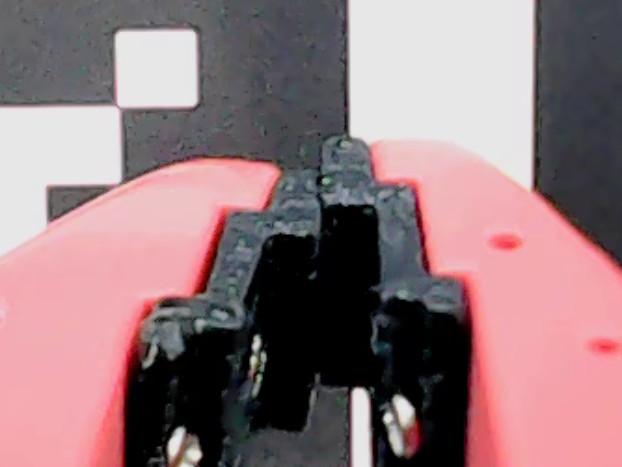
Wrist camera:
Find the distance between the point at (x=198, y=147) and the camera. Answer in a sentence. I'd say 81 millimetres.
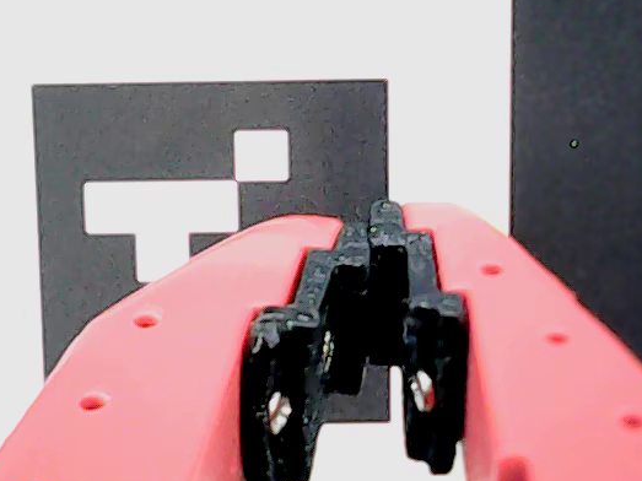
Find the distance between the point at (x=98, y=109) and the camera. Answer in a sentence. I'd say 82 millimetres.
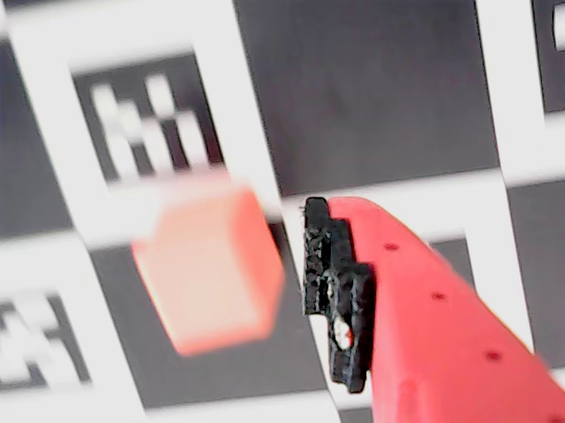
Find the distance between the point at (x=104, y=278) and the camera. Answer in a sentence. I'd say 217 millimetres.
